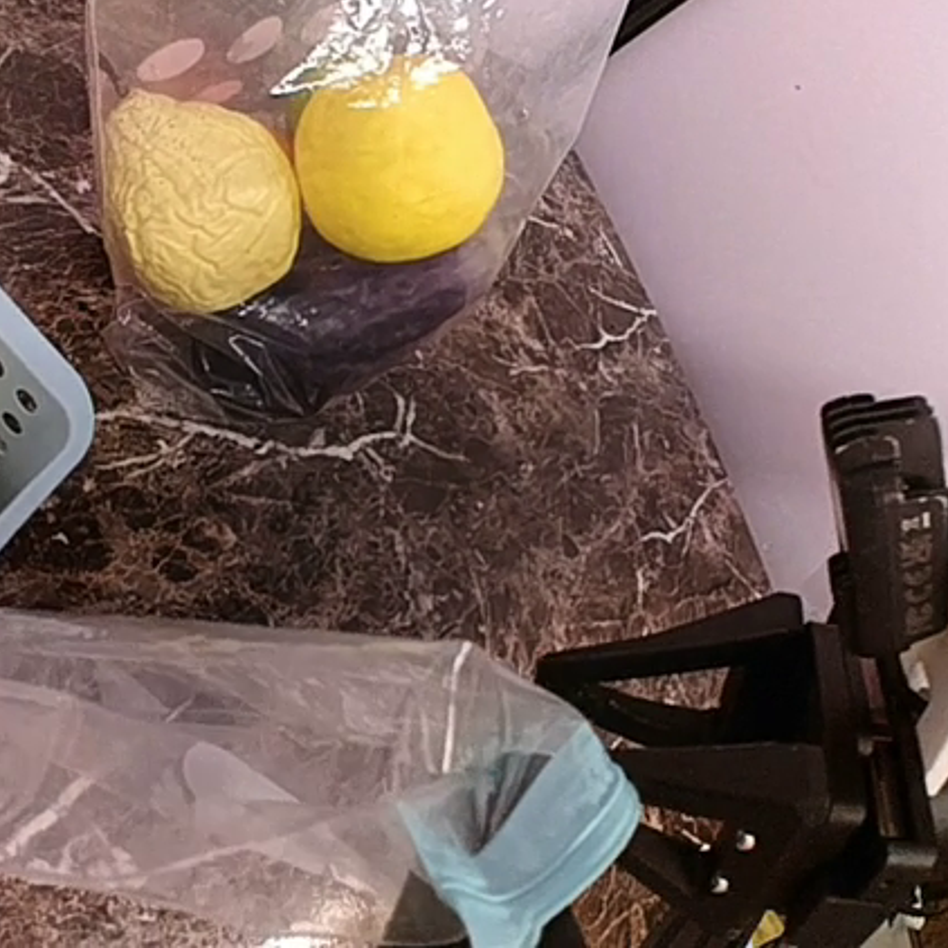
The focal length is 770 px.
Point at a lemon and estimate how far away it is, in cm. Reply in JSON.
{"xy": [396, 149], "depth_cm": 23.9}
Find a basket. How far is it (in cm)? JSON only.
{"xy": [21, 403], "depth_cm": 20.1}
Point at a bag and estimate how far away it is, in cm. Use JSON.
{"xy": [351, 59], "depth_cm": 19.6}
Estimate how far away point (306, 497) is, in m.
0.349
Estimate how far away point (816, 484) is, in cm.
72.1
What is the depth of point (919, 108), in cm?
61.0
